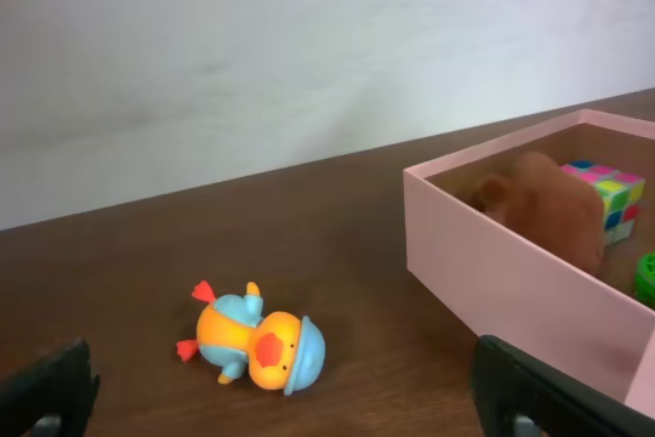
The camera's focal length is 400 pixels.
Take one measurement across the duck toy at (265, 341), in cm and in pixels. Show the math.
Real size: about 9.7 cm
Edges: (198, 321), (323, 358)
Apparent size = sqrt((323 - 198)^2 + (358 - 321)^2) = 130 px
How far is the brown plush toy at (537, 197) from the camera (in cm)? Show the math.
Real size: about 8.6 cm
Edges: (497, 174), (602, 235)
Apparent size = sqrt((602 - 497)^2 + (235 - 174)^2) = 121 px
Depth = focal length * real size / apparent size = 400 * 8.6 / 121 = 28.4 cm
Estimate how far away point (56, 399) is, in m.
0.080
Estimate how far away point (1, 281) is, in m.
0.485
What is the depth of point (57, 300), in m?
0.428
